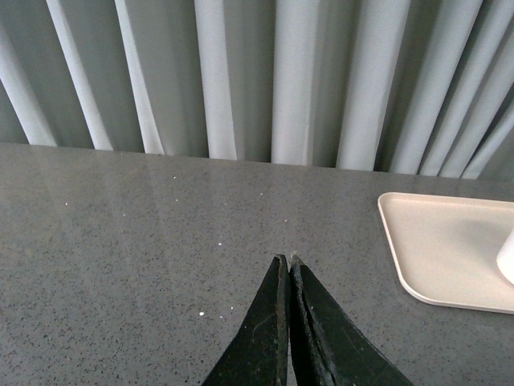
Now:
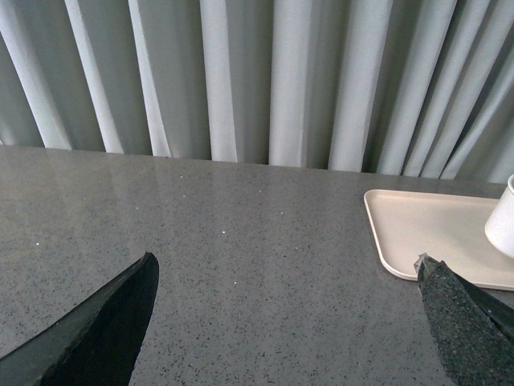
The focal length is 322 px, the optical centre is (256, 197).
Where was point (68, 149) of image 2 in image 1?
[53, 145]
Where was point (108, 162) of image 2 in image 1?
[95, 160]
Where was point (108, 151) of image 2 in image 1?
[95, 147]
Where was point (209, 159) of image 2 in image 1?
[205, 156]
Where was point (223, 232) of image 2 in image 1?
[219, 243]
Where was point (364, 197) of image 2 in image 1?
[378, 201]
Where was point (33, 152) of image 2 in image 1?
[15, 149]
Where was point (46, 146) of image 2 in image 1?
[30, 142]
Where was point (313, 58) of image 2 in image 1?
[321, 44]
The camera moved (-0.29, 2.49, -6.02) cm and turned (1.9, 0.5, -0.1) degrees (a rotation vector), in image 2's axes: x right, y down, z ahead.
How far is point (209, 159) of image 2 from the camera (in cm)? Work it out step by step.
Match in image 1: (205, 156)
Lens distortion: small
Without the rotation = (205, 156) rotated by (-1.9, -0.5, 0.1) degrees = (202, 167)
Disparity in y = 167 - 159 = 8 px, too small to triangulate
Depth by eye: about 75.3 cm
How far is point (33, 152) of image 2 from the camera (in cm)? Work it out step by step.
Match in image 1: (15, 149)
Lens distortion: small
Without the rotation = (15, 149) rotated by (-1.9, -0.5, 0.1) degrees = (12, 159)
Disparity in x = 12 - 33 = -21 px
Pixels from centre = 12 - 256 = -244 px
Depth = (focal length * move right - pixels from centre * move ahead) / disparity = (322 * (-0.29) - (-244) * (-6.02)) / (-21) = (-93.38 - 1468.88) / (-21) = -1562.26 / (-21) = 74.4 cm
